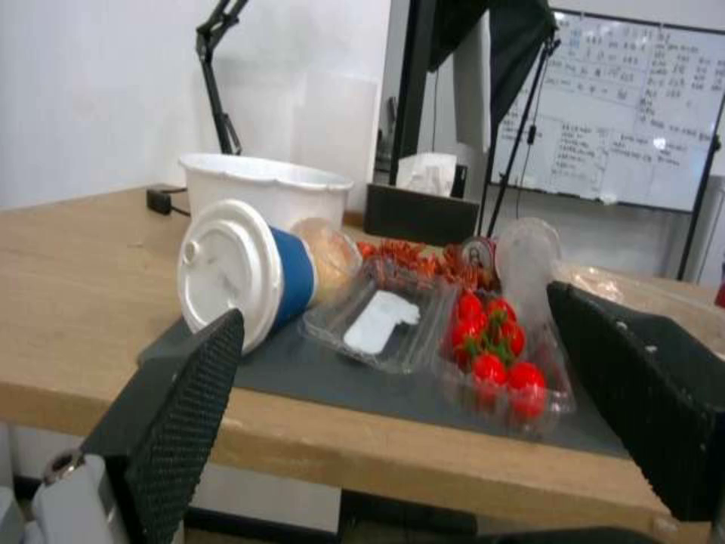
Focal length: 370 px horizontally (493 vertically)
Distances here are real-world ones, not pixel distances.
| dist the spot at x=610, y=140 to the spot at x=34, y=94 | 291 centimetres. |
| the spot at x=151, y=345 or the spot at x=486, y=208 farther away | The spot at x=486, y=208. |
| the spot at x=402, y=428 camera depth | 23 centimetres. |
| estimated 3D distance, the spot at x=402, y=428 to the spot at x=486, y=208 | 266 centimetres. |
